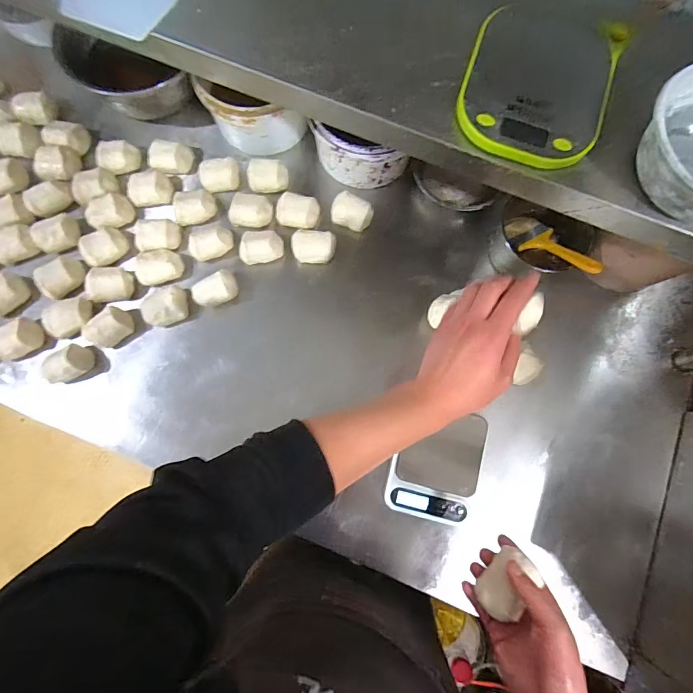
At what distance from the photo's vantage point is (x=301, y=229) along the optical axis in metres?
0.685

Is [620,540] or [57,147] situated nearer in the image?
[620,540]

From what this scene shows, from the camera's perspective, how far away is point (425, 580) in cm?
60.7

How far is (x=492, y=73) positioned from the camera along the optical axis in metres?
0.551

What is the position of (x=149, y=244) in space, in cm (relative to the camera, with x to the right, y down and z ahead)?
(-34.4, -17.7, 68.5)

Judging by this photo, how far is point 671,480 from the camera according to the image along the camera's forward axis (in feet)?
2.086

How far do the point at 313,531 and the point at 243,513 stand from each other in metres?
0.345

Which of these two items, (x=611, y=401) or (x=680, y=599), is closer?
(x=680, y=599)

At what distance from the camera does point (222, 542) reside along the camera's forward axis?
270 millimetres

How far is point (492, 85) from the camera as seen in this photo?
558 millimetres

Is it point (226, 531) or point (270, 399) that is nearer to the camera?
point (226, 531)

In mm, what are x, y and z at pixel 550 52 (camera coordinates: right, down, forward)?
(272, -393, 525)

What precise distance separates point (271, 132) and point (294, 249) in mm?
213

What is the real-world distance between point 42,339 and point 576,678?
2.841 ft

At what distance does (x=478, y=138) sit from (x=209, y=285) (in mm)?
455

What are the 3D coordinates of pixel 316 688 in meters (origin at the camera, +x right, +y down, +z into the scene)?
(-0.021, 0.241, 0.277)

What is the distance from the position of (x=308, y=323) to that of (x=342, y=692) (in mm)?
510

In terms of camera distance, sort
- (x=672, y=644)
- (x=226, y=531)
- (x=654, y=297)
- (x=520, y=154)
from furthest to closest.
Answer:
1. (x=654, y=297)
2. (x=672, y=644)
3. (x=520, y=154)
4. (x=226, y=531)

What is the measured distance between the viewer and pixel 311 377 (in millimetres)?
688

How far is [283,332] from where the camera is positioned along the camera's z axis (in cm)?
69.6

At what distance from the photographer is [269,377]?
677 millimetres

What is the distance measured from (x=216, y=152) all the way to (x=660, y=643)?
1.086 m

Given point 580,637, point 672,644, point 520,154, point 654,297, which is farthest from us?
point 654,297
